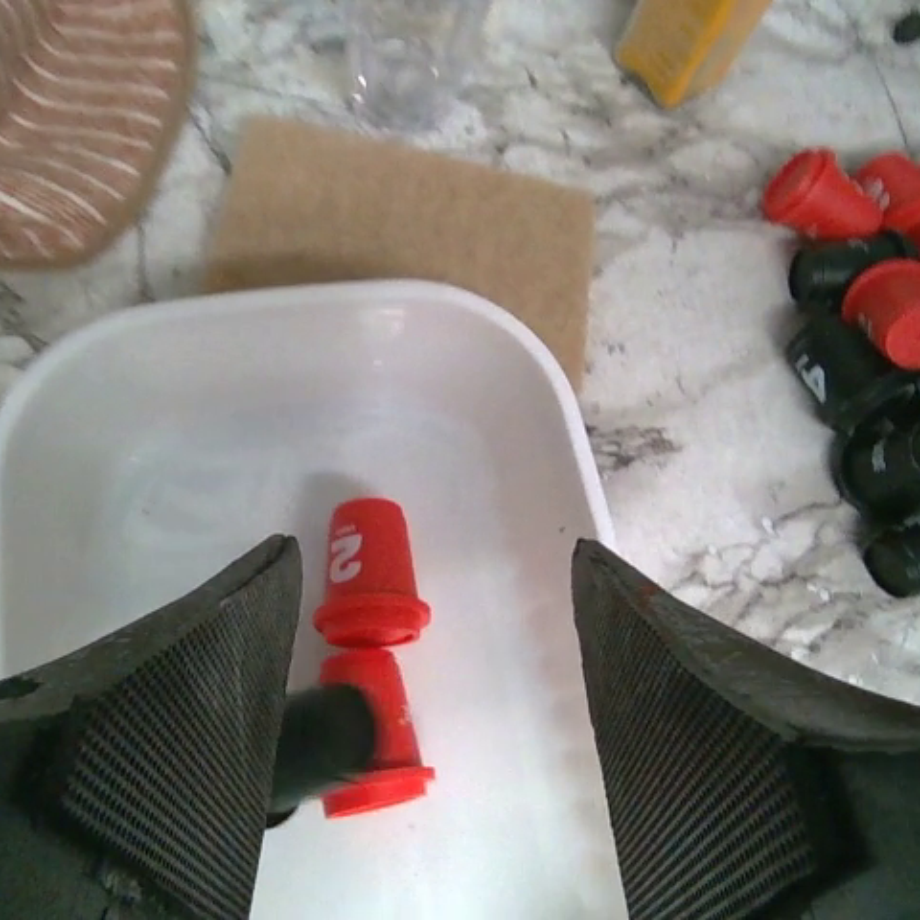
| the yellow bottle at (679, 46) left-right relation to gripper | Right |
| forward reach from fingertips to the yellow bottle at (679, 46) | 26.6 centimeters |
